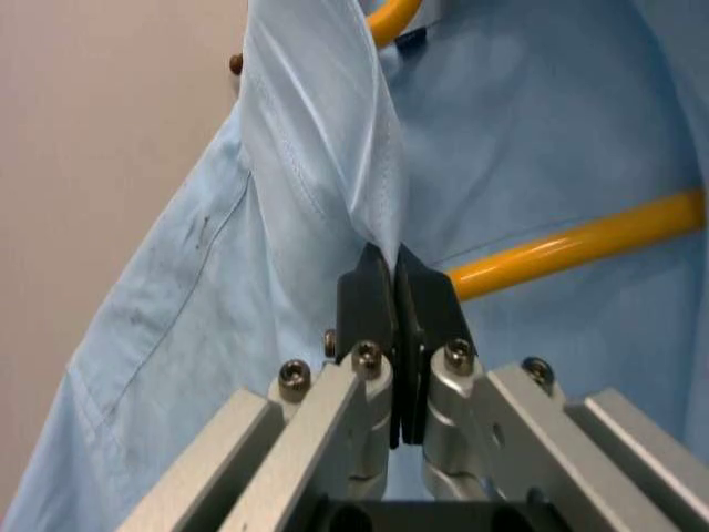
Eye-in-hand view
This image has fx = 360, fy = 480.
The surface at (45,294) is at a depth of 46 cm.
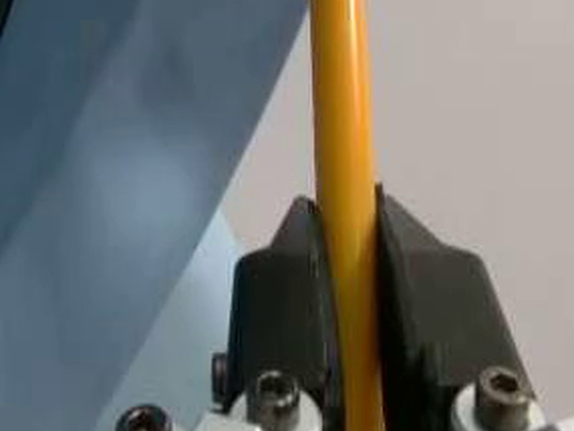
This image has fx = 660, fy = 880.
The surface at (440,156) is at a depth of 59 cm.
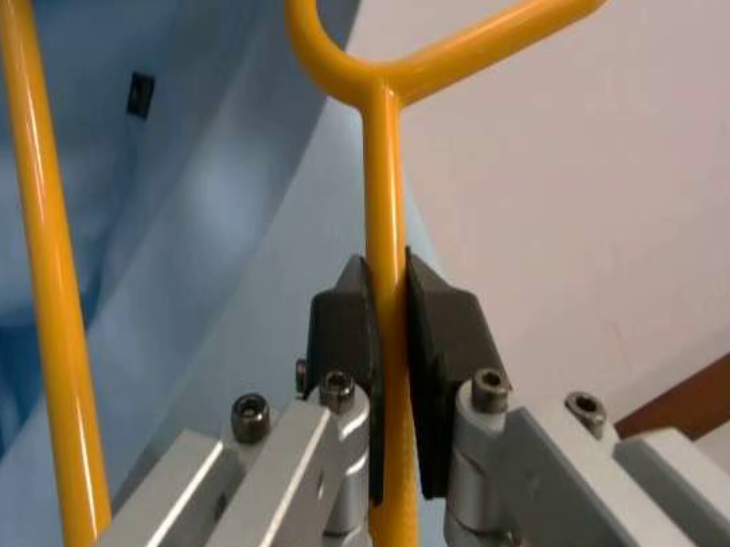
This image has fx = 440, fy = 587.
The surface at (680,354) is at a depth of 60 cm.
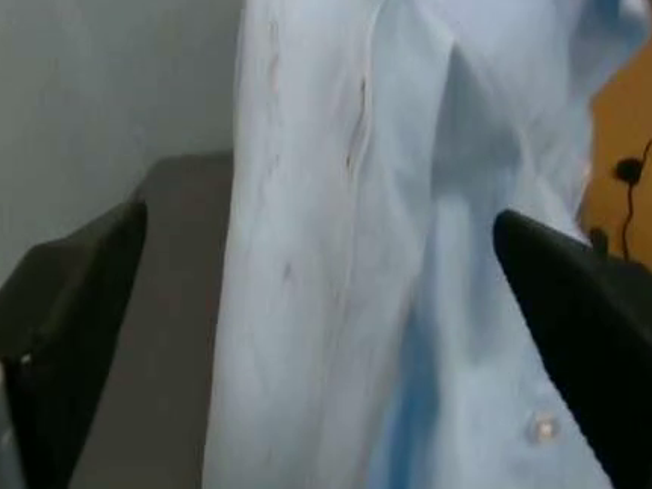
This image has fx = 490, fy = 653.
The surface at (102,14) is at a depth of 57 cm.
